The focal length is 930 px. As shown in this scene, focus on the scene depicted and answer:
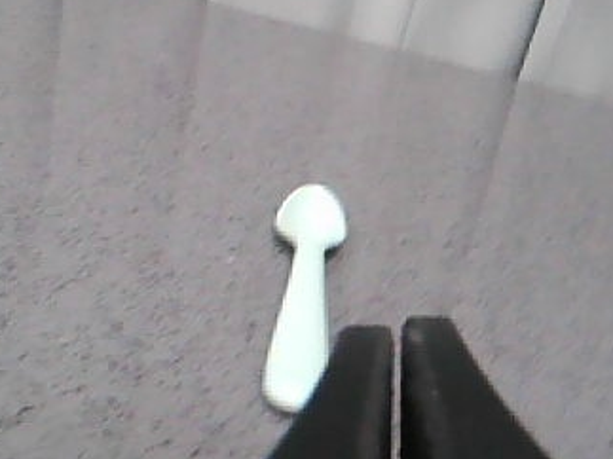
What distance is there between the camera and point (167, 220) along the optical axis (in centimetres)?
42.8

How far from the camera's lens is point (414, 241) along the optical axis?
1.514 feet

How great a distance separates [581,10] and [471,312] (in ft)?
1.433

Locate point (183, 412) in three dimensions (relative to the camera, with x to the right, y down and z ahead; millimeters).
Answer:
(-39, 58, 314)

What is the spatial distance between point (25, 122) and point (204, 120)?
0.322ft

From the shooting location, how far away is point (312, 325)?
0.359 m

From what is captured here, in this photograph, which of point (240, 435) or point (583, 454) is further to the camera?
point (583, 454)

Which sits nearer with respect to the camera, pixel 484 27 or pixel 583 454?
pixel 583 454

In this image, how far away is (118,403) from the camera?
0.311 meters

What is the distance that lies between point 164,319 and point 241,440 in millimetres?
69

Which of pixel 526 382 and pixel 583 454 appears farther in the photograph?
pixel 526 382

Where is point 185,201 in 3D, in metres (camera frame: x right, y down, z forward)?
(-0.056, -0.013, 0.447)

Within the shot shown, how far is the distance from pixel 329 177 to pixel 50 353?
0.218 metres

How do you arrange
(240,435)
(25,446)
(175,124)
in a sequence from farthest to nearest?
(175,124) > (240,435) > (25,446)

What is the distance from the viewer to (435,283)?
43.0 centimetres

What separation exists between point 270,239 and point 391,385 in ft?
1.077

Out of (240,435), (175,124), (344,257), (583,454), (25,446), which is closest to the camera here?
(25,446)

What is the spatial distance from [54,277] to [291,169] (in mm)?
170

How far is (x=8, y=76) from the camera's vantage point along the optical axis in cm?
54.2

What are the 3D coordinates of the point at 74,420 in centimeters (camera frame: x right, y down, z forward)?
(-6.9, 5.7, 30.1)

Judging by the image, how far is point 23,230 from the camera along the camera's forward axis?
1.295ft

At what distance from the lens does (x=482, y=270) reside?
0.450 metres

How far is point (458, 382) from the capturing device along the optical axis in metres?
0.101
